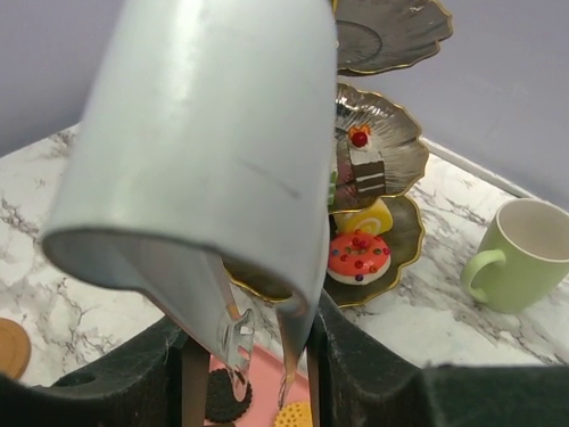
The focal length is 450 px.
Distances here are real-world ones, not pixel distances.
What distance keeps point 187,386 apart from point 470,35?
1.985ft

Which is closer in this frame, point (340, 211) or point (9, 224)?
point (340, 211)

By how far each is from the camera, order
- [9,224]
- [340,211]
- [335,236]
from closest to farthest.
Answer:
[340,211], [335,236], [9,224]

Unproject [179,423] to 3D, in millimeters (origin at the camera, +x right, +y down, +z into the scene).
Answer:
(-21, 43, 88)

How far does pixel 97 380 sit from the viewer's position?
7.1 centimetres

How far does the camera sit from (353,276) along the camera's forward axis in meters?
0.441

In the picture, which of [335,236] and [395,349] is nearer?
[395,349]

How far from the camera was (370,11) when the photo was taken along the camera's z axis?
38.1 centimetres

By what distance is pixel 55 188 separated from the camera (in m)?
0.568

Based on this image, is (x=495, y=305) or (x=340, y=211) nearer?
(x=340, y=211)

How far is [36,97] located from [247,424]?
1.818ft

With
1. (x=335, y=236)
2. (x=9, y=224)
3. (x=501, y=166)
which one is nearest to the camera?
(x=335, y=236)

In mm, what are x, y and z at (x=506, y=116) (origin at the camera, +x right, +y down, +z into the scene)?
(292, -126, 589)

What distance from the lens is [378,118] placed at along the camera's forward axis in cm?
45.6

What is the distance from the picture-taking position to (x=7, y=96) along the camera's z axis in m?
0.618

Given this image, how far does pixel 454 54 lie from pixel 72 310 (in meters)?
0.560

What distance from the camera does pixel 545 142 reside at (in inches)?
22.48

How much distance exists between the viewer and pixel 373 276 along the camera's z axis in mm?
444

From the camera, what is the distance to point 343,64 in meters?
0.339

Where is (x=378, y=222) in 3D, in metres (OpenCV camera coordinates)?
(0.097, 0.010, 0.463)

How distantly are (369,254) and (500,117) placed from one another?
0.987ft

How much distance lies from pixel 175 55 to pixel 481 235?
54.2cm

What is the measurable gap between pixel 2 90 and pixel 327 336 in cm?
67.5
